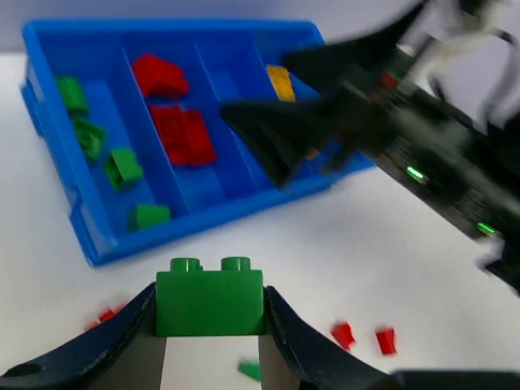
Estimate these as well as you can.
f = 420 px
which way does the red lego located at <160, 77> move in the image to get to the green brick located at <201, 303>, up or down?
down
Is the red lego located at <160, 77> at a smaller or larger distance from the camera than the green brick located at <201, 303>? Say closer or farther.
farther
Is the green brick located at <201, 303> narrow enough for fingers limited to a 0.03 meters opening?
Yes.
